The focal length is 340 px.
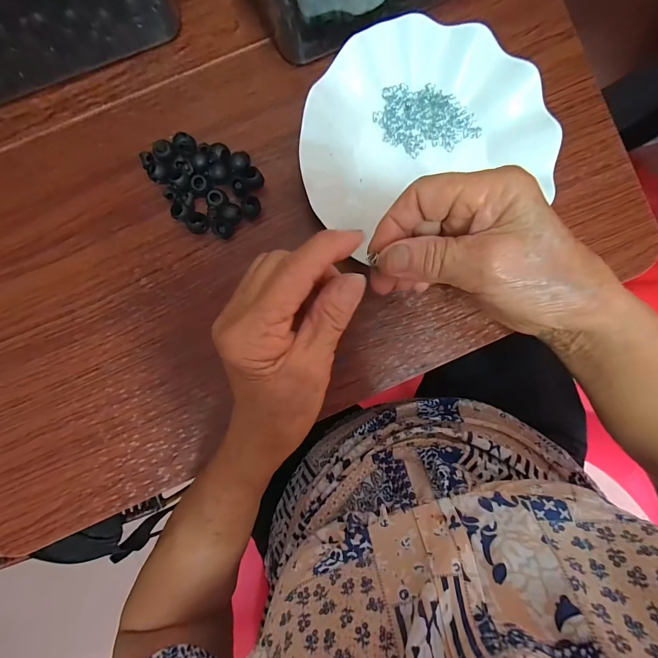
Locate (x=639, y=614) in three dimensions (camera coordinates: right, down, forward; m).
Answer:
(0.138, 0.127, 0.153)

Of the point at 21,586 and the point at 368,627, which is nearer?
the point at 368,627

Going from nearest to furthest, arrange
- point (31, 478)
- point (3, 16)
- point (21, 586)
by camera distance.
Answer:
point (3, 16) → point (31, 478) → point (21, 586)

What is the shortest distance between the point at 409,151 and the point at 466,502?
0.834 ft

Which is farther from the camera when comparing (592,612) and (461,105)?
(461,105)

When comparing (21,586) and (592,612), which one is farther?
(21,586)

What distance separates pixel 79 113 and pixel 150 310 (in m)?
0.159

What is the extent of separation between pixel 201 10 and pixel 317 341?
28.1 cm

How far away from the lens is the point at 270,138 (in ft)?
0.908

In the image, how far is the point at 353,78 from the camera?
254 millimetres

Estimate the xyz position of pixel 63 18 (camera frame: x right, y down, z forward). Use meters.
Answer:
(-0.170, -0.199, 0.221)

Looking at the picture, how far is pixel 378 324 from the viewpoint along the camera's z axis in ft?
0.920

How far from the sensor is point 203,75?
0.271 m

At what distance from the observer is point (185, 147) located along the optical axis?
0.257 meters

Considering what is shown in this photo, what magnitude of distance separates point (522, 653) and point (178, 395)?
0.245 metres

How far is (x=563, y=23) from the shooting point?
27.7cm

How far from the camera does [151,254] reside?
10.35 inches

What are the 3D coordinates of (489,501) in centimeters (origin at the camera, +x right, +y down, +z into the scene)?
(10.0, 10.7, 21.4)

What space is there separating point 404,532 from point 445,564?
0.031 m

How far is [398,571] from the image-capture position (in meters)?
0.194

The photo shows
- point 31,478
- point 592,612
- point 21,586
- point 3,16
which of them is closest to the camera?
point 592,612

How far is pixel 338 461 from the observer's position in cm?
30.5

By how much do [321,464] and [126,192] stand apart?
0.277m
